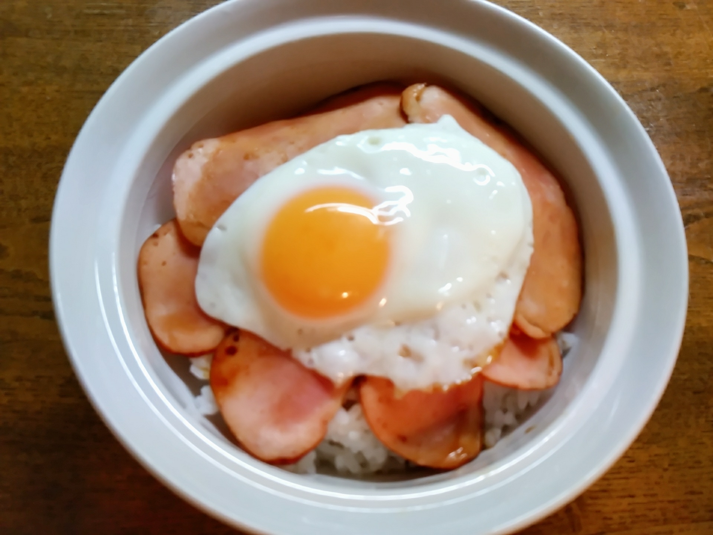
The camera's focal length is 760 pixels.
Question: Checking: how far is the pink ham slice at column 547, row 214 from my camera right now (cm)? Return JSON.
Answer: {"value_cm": 24.2}

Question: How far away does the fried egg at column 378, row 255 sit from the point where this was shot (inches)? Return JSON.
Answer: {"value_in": 8.7}

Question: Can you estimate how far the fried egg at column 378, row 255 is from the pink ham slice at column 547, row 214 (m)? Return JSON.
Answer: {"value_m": 0.059}

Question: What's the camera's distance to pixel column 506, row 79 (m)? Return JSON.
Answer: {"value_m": 0.232}

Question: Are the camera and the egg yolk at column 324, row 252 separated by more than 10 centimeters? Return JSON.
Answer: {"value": true}

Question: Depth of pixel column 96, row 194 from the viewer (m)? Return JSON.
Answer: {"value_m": 0.216}

